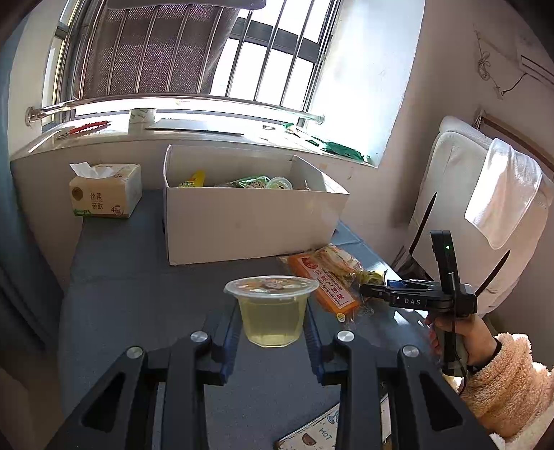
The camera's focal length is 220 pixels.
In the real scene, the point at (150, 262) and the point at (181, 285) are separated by 6.4 cm, point to point.
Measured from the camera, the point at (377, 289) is 28.7 cm away.
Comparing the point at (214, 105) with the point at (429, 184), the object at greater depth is the point at (214, 105).
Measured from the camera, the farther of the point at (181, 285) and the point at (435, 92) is the point at (435, 92).
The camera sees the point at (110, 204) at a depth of 31.1 cm.
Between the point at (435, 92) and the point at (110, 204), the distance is 118.4 cm.
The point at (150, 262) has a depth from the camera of 27.6 cm.
